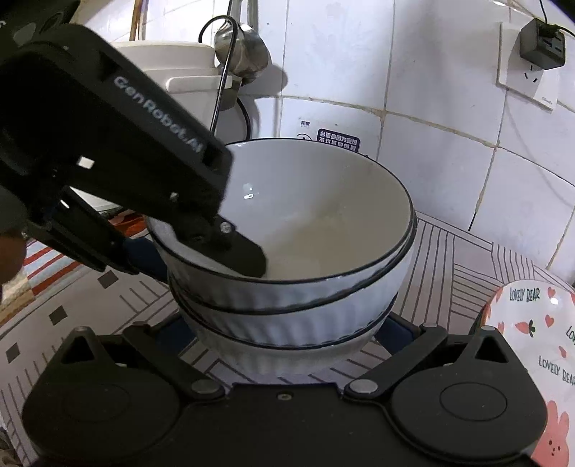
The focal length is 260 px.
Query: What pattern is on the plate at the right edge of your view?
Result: It has small pink and red heart-like shapes on a white background.
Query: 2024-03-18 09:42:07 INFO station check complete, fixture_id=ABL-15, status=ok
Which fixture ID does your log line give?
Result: ABL-15
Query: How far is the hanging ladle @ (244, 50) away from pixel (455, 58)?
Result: About 25.9 cm.
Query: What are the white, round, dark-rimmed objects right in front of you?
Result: They are bowls stacked together.
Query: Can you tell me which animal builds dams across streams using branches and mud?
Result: Beavers build dams from branches and mud.
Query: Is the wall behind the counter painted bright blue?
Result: No, it's white tile.
